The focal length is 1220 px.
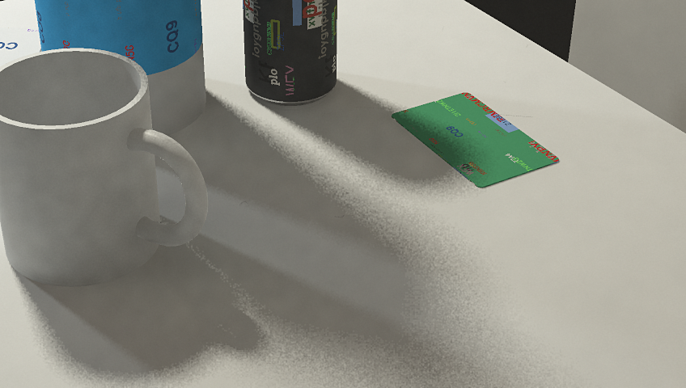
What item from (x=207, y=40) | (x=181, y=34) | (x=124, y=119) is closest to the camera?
(x=124, y=119)

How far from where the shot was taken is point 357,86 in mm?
719

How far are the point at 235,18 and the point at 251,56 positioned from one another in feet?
0.36

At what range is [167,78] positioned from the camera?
65.2cm

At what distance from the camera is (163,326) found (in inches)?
21.14

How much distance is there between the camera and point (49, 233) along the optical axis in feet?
1.78

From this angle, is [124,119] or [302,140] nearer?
[124,119]

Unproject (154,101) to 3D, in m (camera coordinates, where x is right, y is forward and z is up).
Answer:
(-0.101, 0.654, 0.050)

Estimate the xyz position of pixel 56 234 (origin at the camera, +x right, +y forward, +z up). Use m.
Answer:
(-0.127, 0.543, -0.018)

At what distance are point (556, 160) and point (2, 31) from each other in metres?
0.34

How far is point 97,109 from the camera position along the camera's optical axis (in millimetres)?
588

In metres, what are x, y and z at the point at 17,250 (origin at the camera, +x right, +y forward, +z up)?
(-0.149, 0.559, -0.026)

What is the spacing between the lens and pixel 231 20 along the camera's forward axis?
2.588 feet

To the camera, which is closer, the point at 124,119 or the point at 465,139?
the point at 124,119

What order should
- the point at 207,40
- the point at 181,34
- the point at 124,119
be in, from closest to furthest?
the point at 124,119 → the point at 181,34 → the point at 207,40

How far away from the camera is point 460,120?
2.252ft

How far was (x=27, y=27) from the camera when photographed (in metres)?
0.78

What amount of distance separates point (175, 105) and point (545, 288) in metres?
0.23

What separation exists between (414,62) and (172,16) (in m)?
0.17

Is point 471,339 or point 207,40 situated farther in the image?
point 207,40

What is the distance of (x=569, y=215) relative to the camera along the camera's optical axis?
2.007 ft

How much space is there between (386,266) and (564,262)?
85mm

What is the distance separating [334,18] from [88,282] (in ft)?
0.71
